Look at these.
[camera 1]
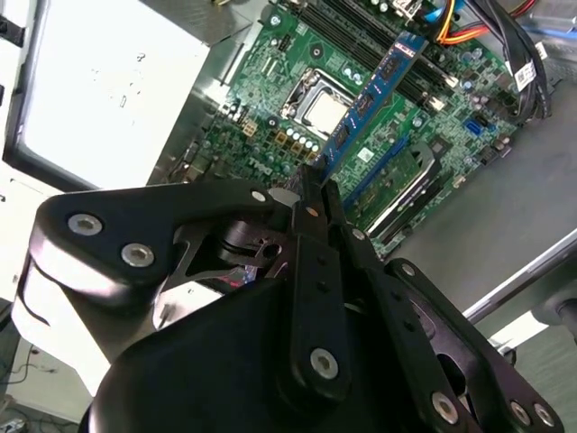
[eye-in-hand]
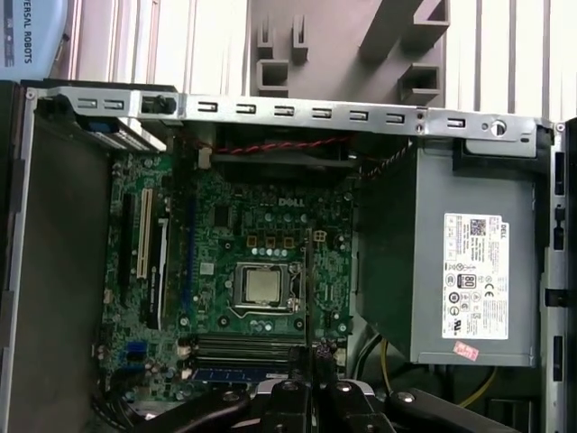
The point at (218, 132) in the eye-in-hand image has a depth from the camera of 22.0 cm.
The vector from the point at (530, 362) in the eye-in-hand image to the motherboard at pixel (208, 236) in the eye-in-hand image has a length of 27.9 cm.
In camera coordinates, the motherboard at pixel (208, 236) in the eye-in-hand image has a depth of 35.9 cm.
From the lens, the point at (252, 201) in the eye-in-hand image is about 36.2 cm away.
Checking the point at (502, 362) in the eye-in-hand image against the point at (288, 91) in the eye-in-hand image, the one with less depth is the point at (502, 362) in the eye-in-hand image.
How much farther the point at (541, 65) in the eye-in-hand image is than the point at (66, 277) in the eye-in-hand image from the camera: 12.0 cm.
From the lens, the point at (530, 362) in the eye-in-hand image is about 22.0 cm away.
